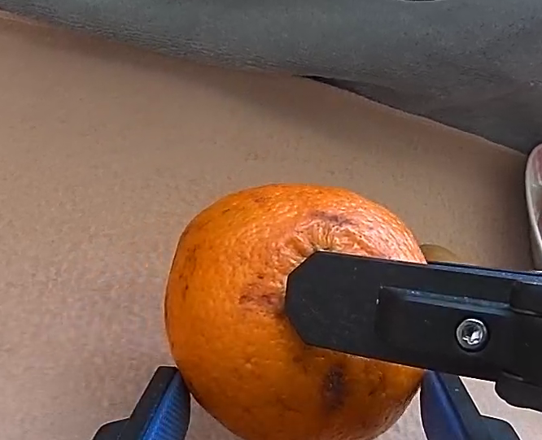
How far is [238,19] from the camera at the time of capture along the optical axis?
20.9 cm

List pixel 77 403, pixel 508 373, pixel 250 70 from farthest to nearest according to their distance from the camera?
pixel 250 70 → pixel 77 403 → pixel 508 373

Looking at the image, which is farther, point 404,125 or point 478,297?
point 404,125

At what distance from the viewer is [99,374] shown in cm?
15.1

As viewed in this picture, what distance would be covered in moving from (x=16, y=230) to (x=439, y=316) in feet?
0.48

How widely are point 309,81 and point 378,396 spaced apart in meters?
0.19

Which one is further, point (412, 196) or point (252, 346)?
point (412, 196)

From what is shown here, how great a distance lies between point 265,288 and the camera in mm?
102

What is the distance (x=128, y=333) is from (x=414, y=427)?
0.12 metres

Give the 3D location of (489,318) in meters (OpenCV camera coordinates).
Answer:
(0.032, 0.014, 0.067)

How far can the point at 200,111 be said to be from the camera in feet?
0.72

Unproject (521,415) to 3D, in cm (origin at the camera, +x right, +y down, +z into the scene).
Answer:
(12.6, 9.9, 21.7)

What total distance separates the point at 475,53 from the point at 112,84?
16.3 cm

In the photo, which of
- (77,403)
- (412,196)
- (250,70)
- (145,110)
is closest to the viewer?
(77,403)

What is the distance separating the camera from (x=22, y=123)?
179 millimetres

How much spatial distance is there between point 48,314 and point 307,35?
155 millimetres

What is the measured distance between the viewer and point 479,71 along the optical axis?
0.22m

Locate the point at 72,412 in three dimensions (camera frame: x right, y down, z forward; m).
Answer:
(-0.064, 0.060, 0.141)

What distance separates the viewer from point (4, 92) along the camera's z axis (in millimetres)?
181

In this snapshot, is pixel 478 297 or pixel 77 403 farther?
pixel 77 403

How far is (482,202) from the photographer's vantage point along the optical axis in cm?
27.8

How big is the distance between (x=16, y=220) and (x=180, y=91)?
9.6 cm

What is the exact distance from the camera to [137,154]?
7.70 inches
